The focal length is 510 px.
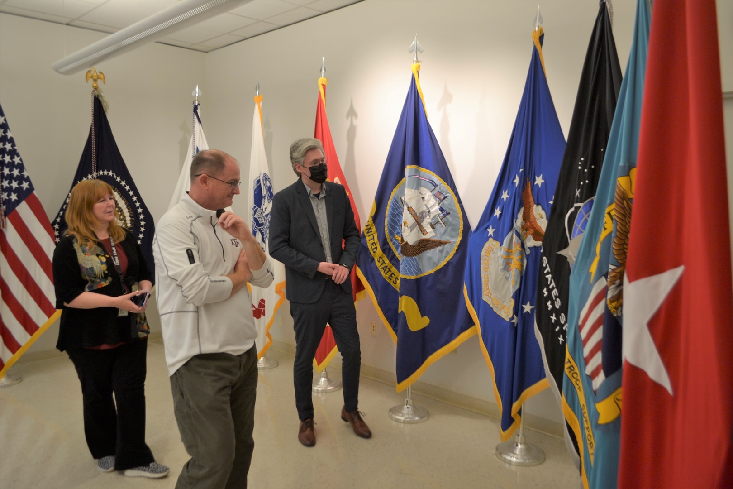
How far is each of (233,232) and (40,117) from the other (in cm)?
376

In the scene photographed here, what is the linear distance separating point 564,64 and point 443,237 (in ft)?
3.97

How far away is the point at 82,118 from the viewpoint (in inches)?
187

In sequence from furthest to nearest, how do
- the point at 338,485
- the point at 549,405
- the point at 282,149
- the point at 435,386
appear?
the point at 282,149, the point at 435,386, the point at 549,405, the point at 338,485

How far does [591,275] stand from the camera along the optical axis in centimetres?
131

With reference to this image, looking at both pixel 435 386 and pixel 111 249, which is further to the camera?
pixel 435 386

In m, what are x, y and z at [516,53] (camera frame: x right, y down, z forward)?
(0.91, -1.17, 3.14)

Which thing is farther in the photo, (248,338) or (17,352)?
(17,352)

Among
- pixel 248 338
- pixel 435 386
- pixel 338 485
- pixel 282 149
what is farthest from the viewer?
pixel 282 149

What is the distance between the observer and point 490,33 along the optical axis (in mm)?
3246

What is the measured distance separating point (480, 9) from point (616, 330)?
108 inches

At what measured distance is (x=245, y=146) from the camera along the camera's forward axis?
515 cm

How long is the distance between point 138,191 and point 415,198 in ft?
9.24

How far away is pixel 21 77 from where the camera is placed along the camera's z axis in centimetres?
439

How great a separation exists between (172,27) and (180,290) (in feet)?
6.92

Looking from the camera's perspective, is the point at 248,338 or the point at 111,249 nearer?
the point at 248,338

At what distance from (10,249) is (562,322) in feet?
13.2

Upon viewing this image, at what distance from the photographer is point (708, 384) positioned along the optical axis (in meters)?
0.89

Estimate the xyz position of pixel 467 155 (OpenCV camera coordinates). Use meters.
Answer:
(0.67, -0.59, 3.42)

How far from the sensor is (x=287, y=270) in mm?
3145

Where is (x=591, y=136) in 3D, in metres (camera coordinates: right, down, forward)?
(0.89, -0.42, 2.03)

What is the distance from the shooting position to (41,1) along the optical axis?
4.08 metres

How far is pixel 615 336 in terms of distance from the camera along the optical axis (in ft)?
3.63
